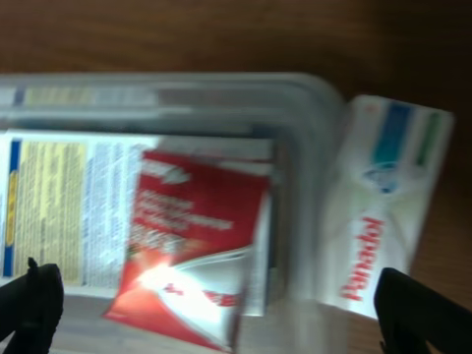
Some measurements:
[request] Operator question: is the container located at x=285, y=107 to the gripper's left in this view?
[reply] no
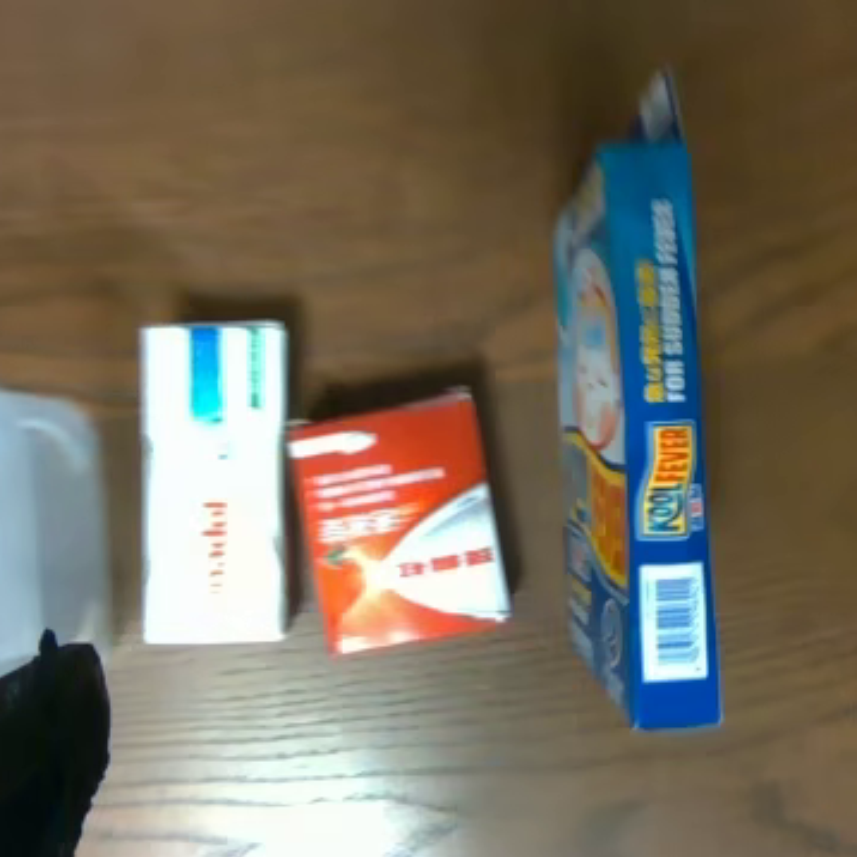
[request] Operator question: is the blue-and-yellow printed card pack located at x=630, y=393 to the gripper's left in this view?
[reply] no
